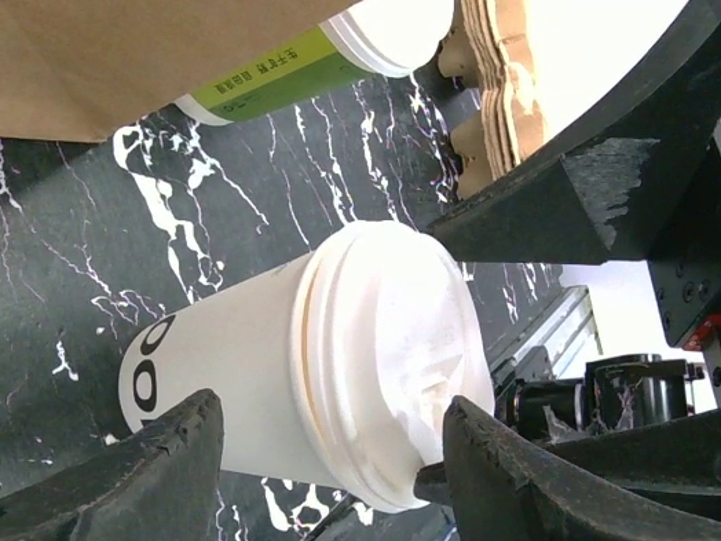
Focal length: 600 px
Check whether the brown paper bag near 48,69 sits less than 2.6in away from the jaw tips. no
